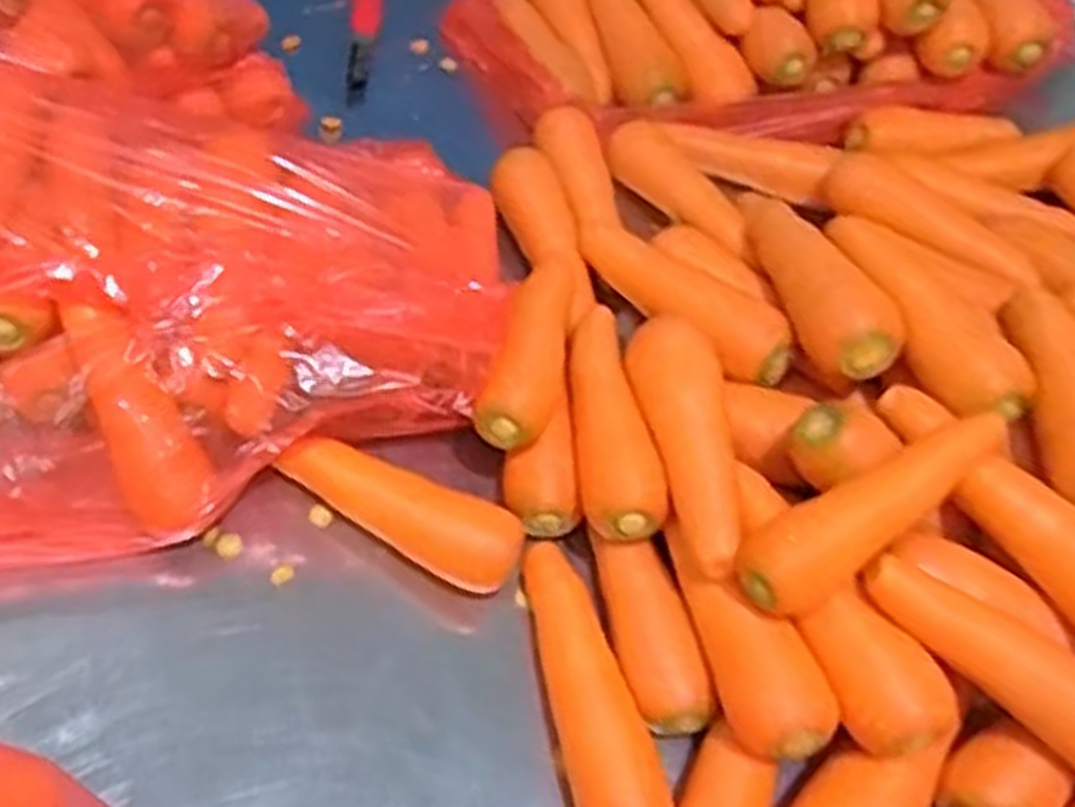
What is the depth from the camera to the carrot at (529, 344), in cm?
73.1
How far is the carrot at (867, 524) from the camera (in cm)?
61.0
